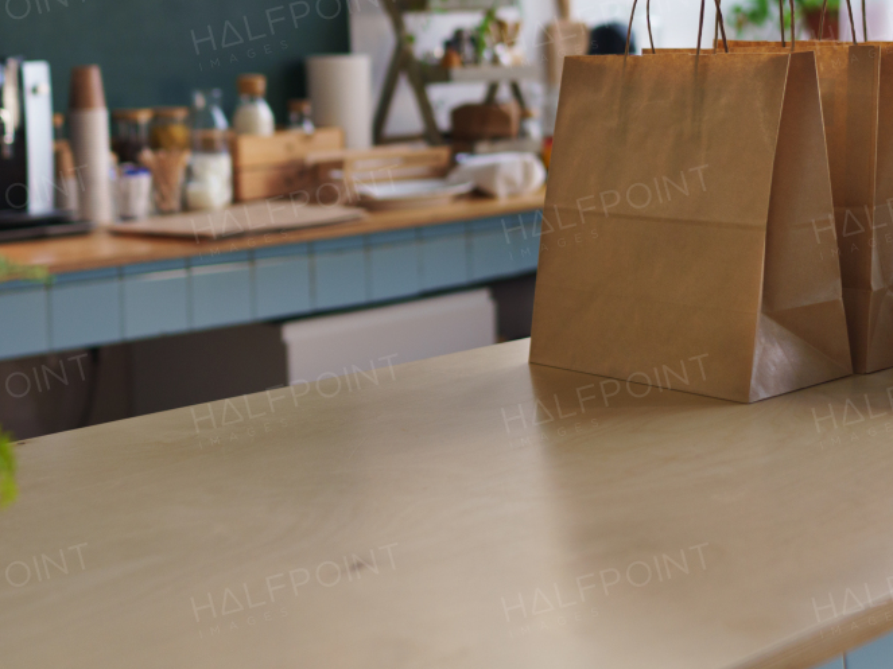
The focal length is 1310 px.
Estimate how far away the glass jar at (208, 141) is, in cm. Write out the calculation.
Endpoints: (210, 89), (210, 209)
Actual size ≈ 26.6 cm
Size in pixels = 209 - 89 = 120 px
Distance from the camera = focal length × actual size / size in pixels = 1310 × 26.6 / 120 = 290.4 cm
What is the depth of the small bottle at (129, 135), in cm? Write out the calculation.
Endpoints: (131, 108), (131, 162)
Actual size ≈ 12.2 cm
Size in pixels = 162 - 108 = 54 px
Distance from the camera = focal length × actual size / size in pixels = 1310 × 12.2 / 54 = 296.0 cm
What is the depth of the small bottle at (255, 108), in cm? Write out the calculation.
Endpoints: (253, 73), (253, 135)
Actual size ≈ 14.2 cm
Size in pixels = 135 - 73 = 62 px
Distance from the camera = focal length × actual size / size in pixels = 1310 × 14.2 / 62 = 300.0 cm
